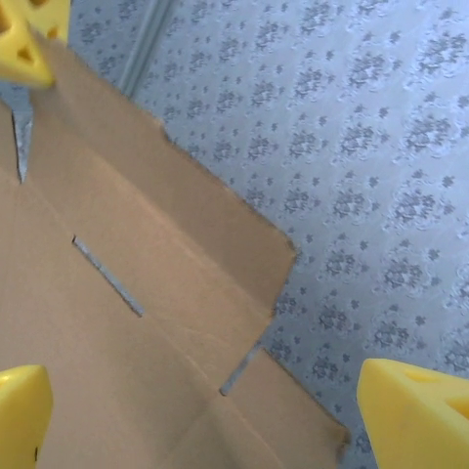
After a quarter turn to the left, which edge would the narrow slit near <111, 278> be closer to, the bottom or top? bottom
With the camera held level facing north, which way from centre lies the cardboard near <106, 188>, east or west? west
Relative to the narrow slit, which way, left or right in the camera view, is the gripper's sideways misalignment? right
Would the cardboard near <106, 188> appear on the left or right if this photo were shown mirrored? right
